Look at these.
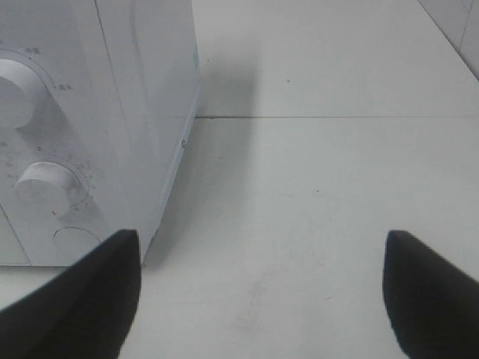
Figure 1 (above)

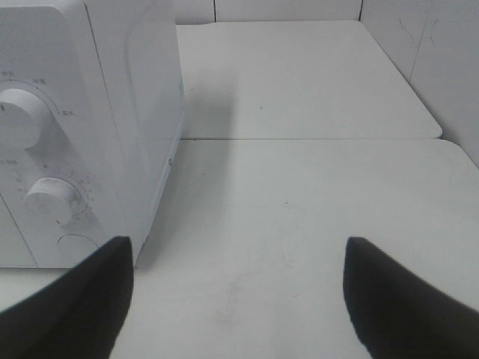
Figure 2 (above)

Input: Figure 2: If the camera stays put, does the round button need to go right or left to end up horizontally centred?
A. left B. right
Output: B
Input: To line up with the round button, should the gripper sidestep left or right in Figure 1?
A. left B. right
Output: A
